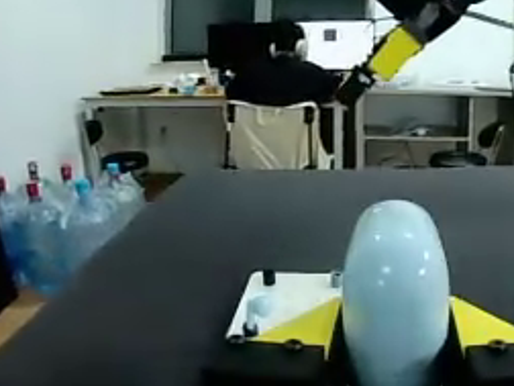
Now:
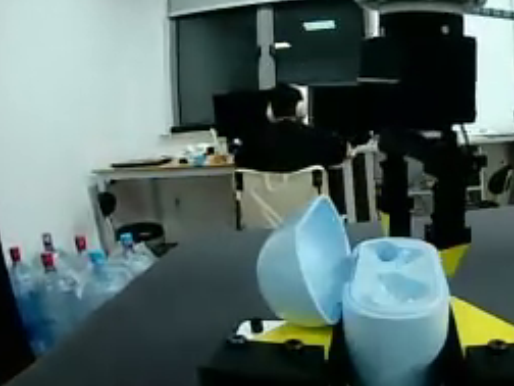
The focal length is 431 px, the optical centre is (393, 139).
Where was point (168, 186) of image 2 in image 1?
[155, 115]
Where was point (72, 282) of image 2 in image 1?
[56, 213]
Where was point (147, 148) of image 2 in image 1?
[137, 75]
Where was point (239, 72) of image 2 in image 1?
[235, 3]
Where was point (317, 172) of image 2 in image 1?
[309, 109]
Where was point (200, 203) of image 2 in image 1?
[187, 131]
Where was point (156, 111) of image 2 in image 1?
[147, 38]
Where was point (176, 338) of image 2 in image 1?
[183, 287]
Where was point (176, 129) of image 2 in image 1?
[167, 57]
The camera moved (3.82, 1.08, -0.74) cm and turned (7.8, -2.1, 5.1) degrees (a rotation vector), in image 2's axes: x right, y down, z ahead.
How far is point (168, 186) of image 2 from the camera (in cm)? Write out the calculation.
Same point in image 1: (155, 115)
Lens distortion: too large to triangulate
Depth ≈ 258.2 cm
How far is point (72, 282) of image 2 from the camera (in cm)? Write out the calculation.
Same point in image 1: (56, 213)
Lens distortion: too large to triangulate
Depth ≈ 125.4 cm
